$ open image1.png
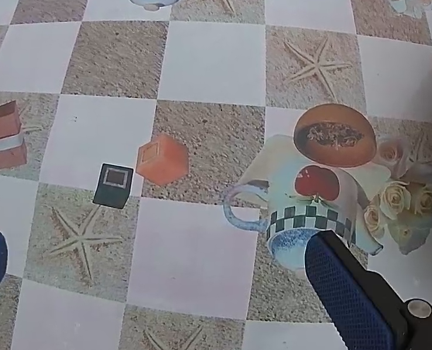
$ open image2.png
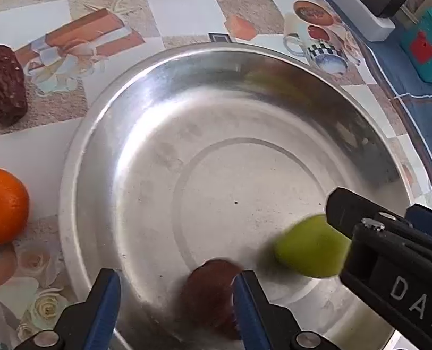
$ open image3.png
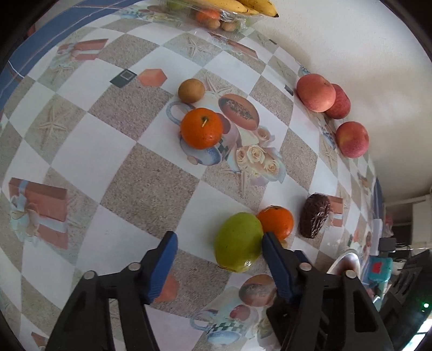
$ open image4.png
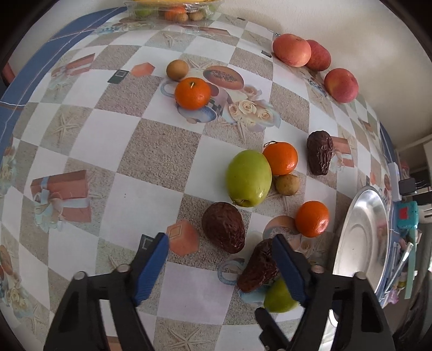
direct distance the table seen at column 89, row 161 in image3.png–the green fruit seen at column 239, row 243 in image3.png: 14.1 centimeters
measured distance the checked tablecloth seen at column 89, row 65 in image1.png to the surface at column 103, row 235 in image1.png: 11.7 centimeters
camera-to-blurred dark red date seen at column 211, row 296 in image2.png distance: 15.5 centimeters
